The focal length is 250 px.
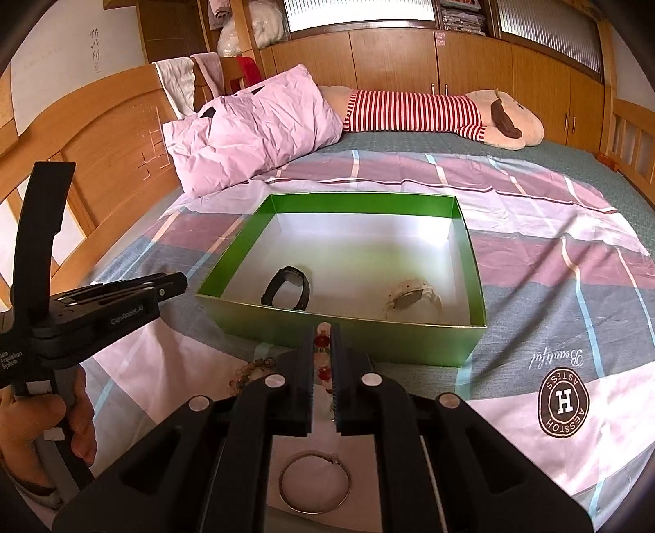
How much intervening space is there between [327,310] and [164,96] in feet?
2.641

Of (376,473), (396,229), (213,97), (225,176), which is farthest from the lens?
(213,97)

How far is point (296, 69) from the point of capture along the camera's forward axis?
0.658 metres

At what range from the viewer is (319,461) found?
0.169m

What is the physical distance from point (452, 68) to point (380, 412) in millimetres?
1277

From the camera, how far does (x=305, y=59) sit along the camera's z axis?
35.09 inches

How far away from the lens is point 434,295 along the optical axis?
0.245 metres

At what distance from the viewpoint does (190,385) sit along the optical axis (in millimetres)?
235

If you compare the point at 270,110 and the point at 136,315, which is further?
the point at 270,110

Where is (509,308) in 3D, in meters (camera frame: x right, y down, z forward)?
(0.221, 0.049, 0.237)

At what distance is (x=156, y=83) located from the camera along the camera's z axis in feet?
1.567

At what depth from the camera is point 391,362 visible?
22.7 cm

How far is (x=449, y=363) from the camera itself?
20.7cm

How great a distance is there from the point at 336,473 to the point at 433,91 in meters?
1.289

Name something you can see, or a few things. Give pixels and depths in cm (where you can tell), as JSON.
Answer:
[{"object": "silver bangle", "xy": [314, 482]}, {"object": "bedspread", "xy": [532, 254], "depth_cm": 28.9}]

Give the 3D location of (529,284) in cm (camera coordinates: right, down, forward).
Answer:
(27.0, 2.2, 24.7)

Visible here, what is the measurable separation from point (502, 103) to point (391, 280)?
0.887 meters

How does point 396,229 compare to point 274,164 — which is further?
point 274,164
